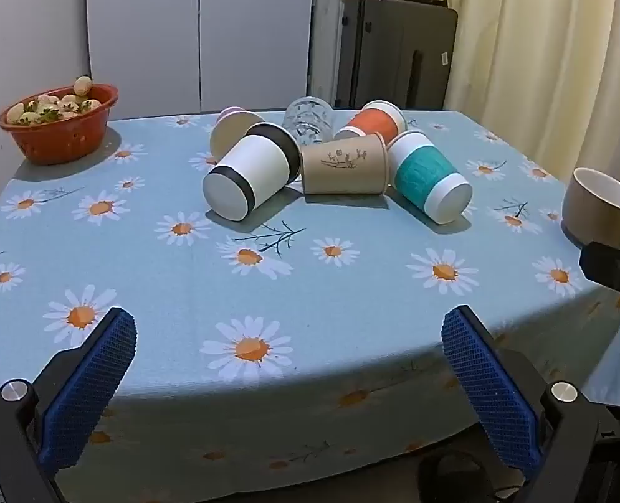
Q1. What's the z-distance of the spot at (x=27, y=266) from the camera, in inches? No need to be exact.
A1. 11 inches

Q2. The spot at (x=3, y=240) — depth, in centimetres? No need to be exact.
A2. 30 centimetres

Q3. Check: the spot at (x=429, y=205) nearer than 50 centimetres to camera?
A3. Yes

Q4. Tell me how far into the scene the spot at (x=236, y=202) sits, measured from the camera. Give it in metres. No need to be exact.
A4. 0.35 metres

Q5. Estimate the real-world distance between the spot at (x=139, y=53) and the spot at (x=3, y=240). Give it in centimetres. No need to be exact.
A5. 144 centimetres

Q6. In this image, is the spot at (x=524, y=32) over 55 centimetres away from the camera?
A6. Yes

